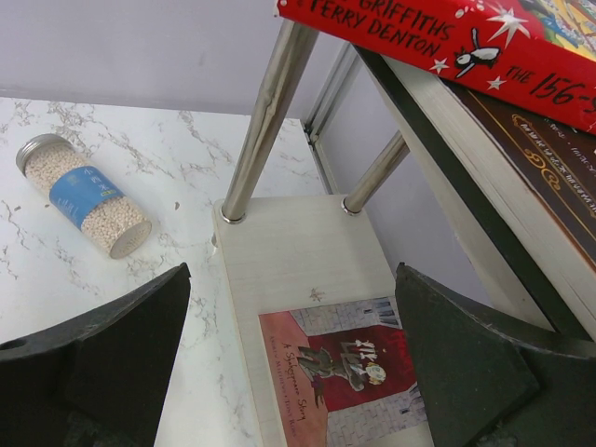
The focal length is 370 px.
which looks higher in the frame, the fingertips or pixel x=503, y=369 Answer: the fingertips
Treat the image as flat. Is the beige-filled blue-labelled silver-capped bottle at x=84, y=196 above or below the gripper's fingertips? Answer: above
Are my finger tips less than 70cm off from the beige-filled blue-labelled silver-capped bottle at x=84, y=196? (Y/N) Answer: Y
